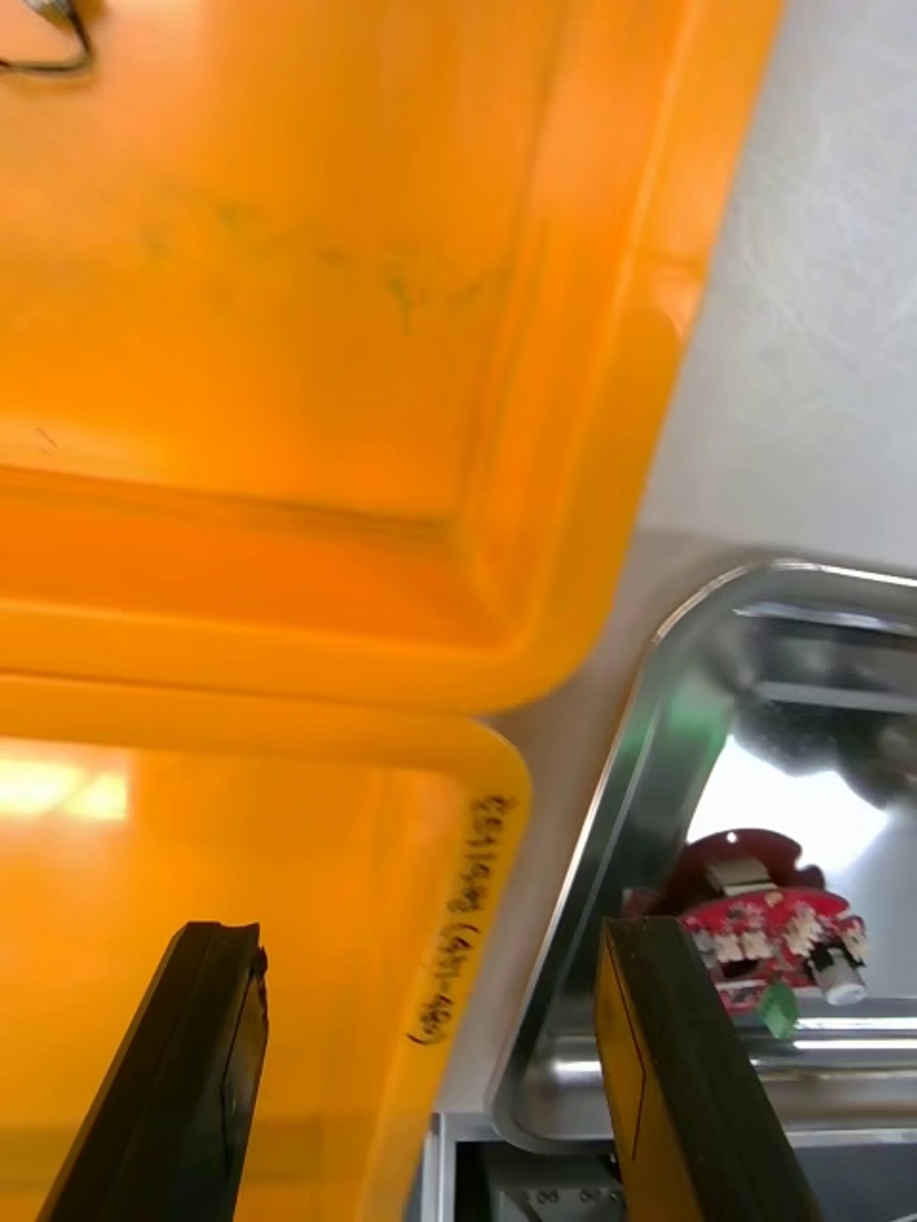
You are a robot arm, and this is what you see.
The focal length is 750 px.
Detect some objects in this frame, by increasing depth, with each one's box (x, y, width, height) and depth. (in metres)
1. black wire: [0, 0, 94, 76]; 0.157 m
2. orange plastic tray: [0, 0, 778, 710]; 0.188 m
3. metal tray: [493, 561, 424, 590]; 0.254 m
4. orange plastic tray: [0, 678, 527, 544]; 0.258 m
5. red circuit board: [680, 886, 185, 126]; 0.280 m

